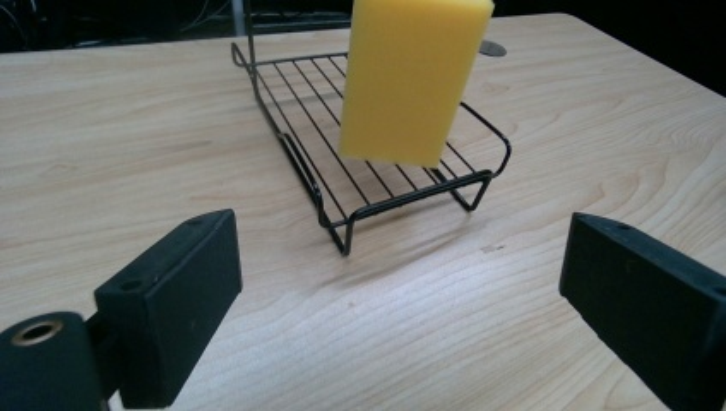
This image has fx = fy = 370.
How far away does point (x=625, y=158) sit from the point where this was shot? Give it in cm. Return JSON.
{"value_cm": 36.1}

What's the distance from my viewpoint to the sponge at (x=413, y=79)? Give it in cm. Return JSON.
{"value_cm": 20.8}

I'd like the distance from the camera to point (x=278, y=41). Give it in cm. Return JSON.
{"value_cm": 42.8}

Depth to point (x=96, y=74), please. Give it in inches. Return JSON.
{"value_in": 13.3}

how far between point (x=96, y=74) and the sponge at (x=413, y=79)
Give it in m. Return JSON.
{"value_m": 0.306}

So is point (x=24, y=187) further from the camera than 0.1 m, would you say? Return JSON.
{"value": true}

